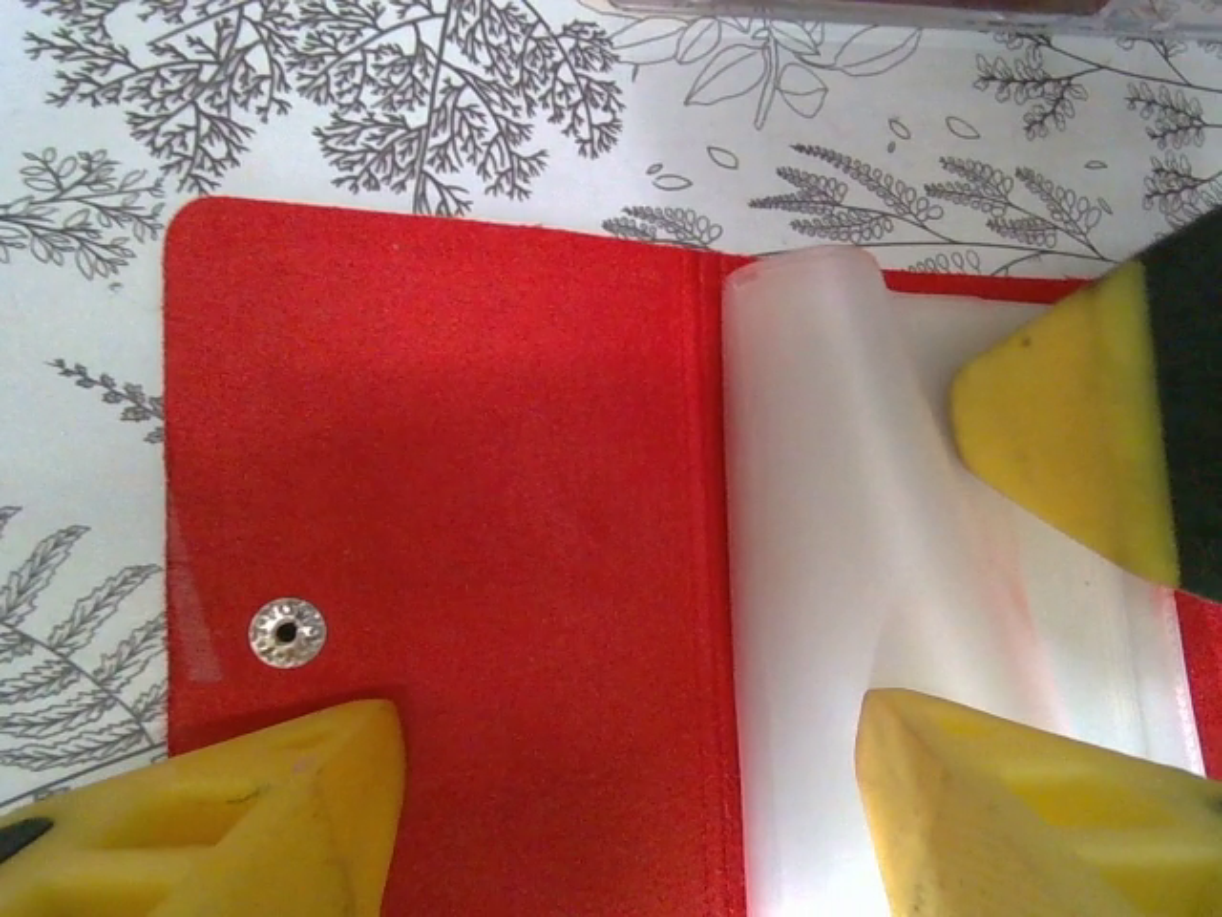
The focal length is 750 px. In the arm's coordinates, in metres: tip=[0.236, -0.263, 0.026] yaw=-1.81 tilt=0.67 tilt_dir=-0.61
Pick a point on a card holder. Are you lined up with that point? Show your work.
Card holder: pixel (459, 478)
Spot straight below the gripper: (612, 719)
Gap right in the image ≈ -0.021 m
Gap up in the image ≈ 0.033 m
Image right, in the arm's axes = (cos(yaw), sin(yaw)) = (cos(-1.81), sin(-1.81)) = (-0.237, -0.972)
Image up, in the arm's axes = (-sin(yaw), cos(yaw)) = (0.972, -0.237)
Move = gap right * image right + gap up * image up = -0.021 * (-0.237, -0.972) + 0.033 * (0.972, -0.237) = (0.037, 0.013) m
Target = tip + move = (0.236, -0.263) + (0.037, 0.013) = (0.273, -0.250) m
Distance to move = sqrt(0.037^2 + 0.013^2) = 0.039 m
Lined up (within 0.02 m)? 0.039 >= 0.02, so no
